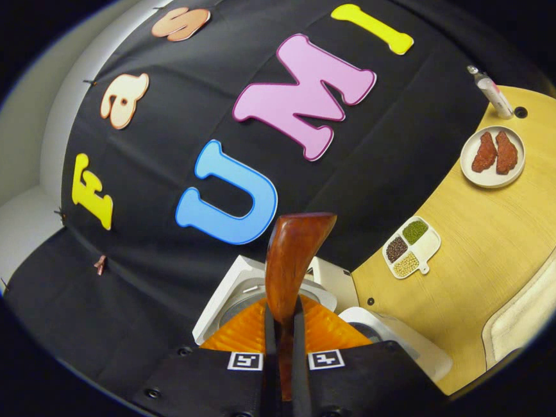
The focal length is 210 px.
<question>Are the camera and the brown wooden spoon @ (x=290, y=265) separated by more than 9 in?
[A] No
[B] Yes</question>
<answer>A</answer>
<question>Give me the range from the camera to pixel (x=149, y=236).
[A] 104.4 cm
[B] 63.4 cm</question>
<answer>B</answer>
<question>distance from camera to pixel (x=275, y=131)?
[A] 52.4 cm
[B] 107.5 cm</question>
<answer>A</answer>
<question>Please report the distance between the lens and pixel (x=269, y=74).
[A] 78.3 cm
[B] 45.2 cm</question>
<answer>B</answer>
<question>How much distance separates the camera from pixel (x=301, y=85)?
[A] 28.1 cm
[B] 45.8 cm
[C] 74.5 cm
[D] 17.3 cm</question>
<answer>B</answer>
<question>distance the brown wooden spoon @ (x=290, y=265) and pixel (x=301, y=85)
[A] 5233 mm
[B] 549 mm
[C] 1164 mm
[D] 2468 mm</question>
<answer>B</answer>
